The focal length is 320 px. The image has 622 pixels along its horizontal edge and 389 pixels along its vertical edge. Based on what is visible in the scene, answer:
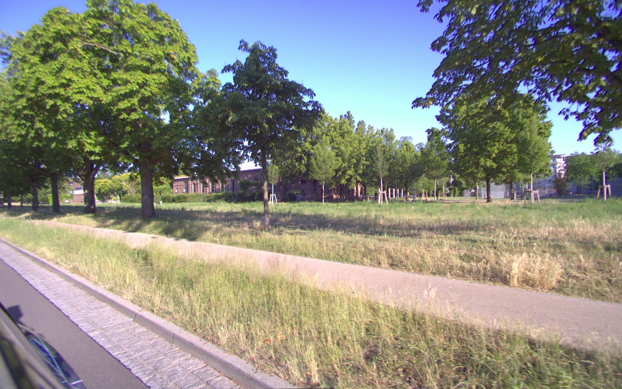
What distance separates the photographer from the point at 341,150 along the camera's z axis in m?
35.4

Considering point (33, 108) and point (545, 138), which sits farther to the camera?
point (545, 138)

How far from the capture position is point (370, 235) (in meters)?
8.07

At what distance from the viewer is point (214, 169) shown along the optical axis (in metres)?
17.2

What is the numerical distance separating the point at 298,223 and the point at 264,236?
2740 mm

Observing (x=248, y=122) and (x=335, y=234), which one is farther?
(x=248, y=122)

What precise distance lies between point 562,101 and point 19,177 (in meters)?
48.1

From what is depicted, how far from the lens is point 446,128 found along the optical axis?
29.1 m

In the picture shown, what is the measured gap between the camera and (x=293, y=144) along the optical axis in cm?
1142

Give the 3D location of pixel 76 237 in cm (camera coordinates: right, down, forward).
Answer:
(-605, 113, 853)

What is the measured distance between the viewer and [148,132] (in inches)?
590

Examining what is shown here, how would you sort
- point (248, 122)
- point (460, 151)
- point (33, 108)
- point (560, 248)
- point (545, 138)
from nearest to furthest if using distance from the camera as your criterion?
point (560, 248) < point (248, 122) < point (33, 108) < point (545, 138) < point (460, 151)

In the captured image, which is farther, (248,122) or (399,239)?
(248,122)

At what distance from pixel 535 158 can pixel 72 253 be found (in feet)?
82.5

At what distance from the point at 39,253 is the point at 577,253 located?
11.5m

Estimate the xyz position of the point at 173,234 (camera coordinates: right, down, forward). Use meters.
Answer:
(-4.43, 1.33, 10.79)

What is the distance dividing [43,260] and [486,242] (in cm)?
969

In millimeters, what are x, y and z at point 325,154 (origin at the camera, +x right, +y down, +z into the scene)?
(1983, -3925, 33309)

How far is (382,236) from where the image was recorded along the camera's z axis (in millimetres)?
7786

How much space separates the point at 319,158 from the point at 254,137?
866 inches

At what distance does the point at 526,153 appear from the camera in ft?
69.9

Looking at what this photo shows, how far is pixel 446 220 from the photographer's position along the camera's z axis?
11956 millimetres

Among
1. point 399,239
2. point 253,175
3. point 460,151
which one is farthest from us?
point 253,175
